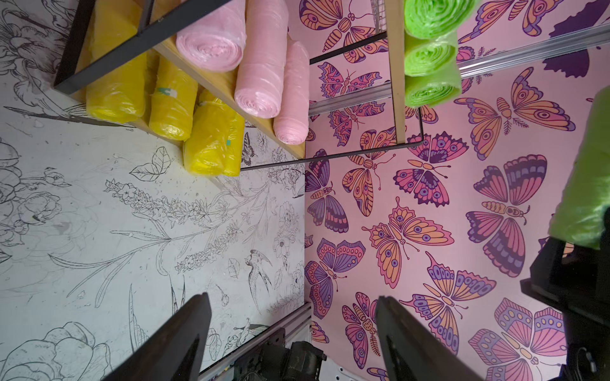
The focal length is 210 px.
Operator: If something were placed exactly halfway between the green roll at (433, 89) and the yellow roll at (174, 96), would it appear to the right of the green roll at (433, 89)?
Robot: no
Operator: If things can only be pushed leftward in the camera's view, which of the green roll at (433, 89) or the yellow roll at (174, 96) should be pushed to widen the gap between them?
Robot: the yellow roll
Operator: Should the operator aim the camera further right or left to push the pink roll at (210, 43) out of the frame sooner?
Robot: right
Operator: In 'the yellow roll at (174, 96) is ___ the camera than the pink roll at (210, 43)', which phrase, closer to or farther from, would make the sentence right?
Robot: farther from
Operator: Seen through the front of a slide of this image, which side holds the pink roll at (210, 43), right or left?
Robot: left
Operator: If someone denied that the yellow roll at (174, 96) is nearer the camera than the pink roll at (210, 43), would they be wrong or right?
Robot: right
